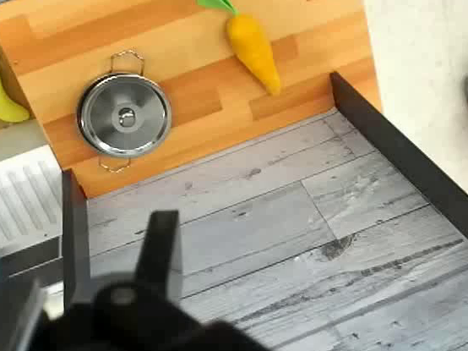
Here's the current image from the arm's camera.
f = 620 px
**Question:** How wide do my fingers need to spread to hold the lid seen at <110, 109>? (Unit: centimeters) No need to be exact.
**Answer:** ~10 cm

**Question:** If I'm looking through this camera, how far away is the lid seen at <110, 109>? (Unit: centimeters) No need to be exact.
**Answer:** ~66 cm

